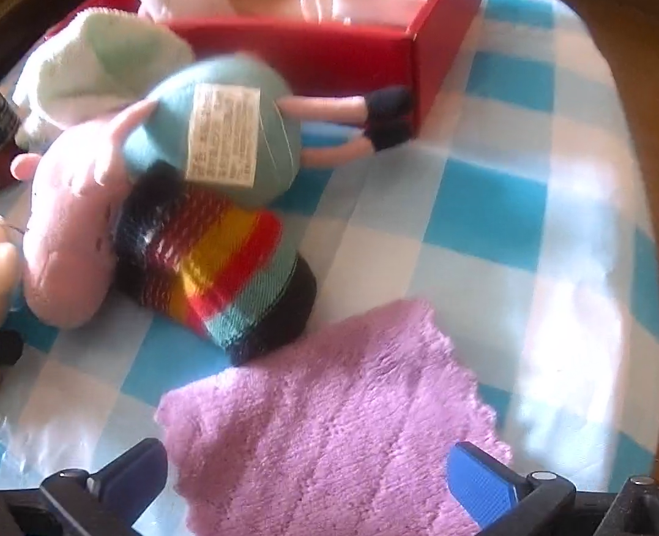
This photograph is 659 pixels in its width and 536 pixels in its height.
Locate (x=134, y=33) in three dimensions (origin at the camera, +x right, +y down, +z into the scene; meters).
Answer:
(-0.093, -0.120, 0.190)

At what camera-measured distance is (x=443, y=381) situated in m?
0.162

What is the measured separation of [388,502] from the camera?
145mm

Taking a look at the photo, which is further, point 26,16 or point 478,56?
point 26,16

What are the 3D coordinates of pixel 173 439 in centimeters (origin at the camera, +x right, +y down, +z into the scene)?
(-6.0, 6.5, 16.0)

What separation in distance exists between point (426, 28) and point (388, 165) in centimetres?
7.3

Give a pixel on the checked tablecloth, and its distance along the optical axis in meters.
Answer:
(536, 258), 0.192 meters

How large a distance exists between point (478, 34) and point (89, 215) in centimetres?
27.3

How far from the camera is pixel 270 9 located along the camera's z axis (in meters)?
0.335

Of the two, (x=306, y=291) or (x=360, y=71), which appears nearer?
(x=306, y=291)

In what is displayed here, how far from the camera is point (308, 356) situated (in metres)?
0.172

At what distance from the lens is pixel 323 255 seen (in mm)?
206

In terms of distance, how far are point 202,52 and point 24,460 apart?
0.776 ft

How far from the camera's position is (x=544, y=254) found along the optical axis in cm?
19.2

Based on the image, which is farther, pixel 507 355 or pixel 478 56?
pixel 478 56

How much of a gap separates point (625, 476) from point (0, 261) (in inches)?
11.87

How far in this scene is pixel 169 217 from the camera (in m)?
0.154

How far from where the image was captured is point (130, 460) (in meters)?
0.097
